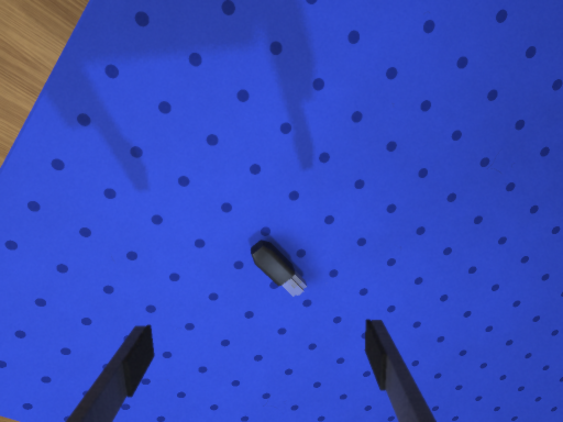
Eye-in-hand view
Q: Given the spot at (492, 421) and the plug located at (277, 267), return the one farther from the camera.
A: spot at (492, 421)
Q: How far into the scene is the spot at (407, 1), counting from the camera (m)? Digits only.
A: 0.187
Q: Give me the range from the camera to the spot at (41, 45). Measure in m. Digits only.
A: 0.730
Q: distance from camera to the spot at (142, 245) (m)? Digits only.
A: 0.220
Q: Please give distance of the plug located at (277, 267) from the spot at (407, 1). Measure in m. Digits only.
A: 0.162
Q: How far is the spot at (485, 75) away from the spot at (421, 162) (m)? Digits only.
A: 0.059
